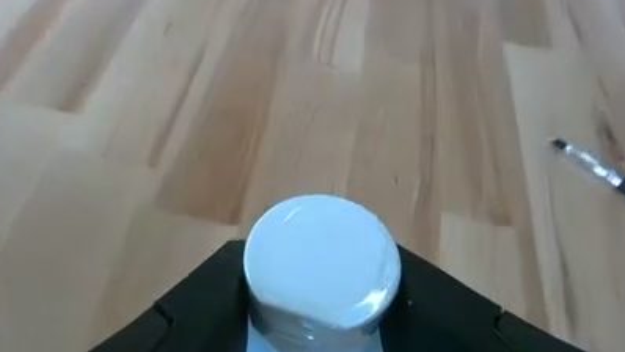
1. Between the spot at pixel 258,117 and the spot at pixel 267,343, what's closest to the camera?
spot at pixel 267,343
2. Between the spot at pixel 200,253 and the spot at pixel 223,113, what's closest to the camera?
spot at pixel 200,253
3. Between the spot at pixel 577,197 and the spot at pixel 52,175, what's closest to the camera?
spot at pixel 52,175
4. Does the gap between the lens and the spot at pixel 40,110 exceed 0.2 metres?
Yes
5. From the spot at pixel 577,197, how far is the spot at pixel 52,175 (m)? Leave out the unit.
0.249
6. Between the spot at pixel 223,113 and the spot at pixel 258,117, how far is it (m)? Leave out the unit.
0.018
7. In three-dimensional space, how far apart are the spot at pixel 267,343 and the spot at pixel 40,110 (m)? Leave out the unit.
0.204
